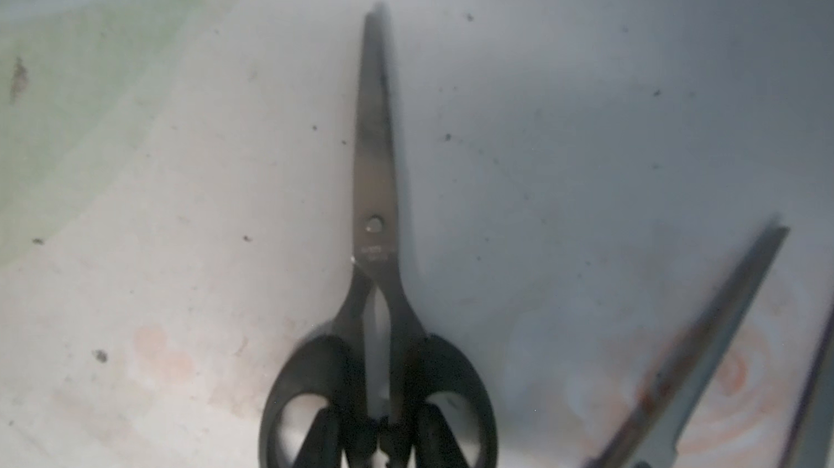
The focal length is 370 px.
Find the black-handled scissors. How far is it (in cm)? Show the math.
Position in the image: (431, 367)
Edge pixels: (370, 13), (378, 446)
Apparent span = √((378 − 370)² + (446 − 13)²) = 433 px
Physical span ≈ 9.7 cm
Distance = focal length × physical span ÷ apparent span = 370 × 9.7 ÷ 433 = 8.3 cm
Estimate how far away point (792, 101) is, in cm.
8.3
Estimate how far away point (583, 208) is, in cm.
8.8
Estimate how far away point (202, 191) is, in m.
0.09
